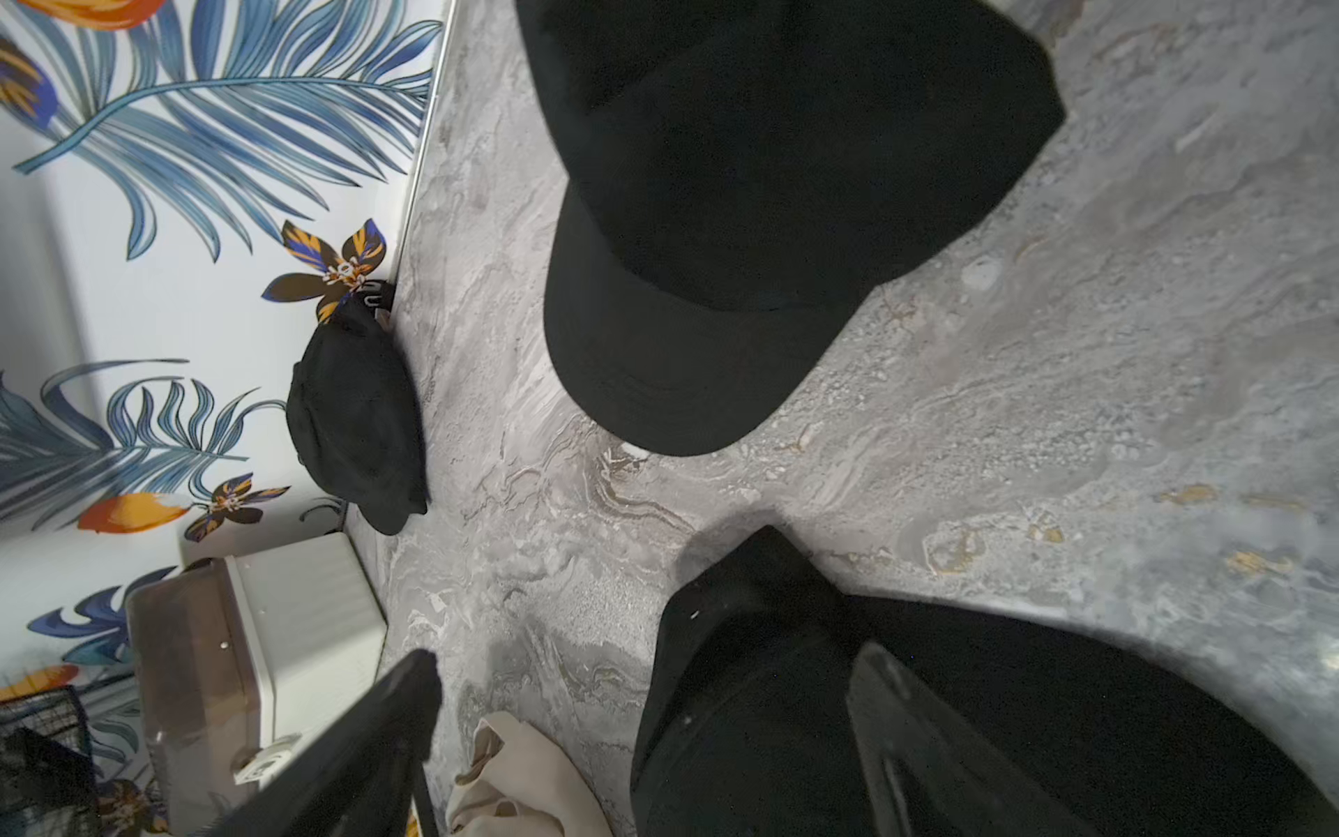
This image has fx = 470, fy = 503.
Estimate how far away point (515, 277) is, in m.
0.338
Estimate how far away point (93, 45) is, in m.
0.288
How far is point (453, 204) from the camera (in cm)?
38.0
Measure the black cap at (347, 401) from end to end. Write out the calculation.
Real size ≈ 22.4 cm
Edge pixels: (319, 325), (397, 532)
Apparent size = sqrt((397 - 319)^2 + (532 - 325)^2) = 221 px
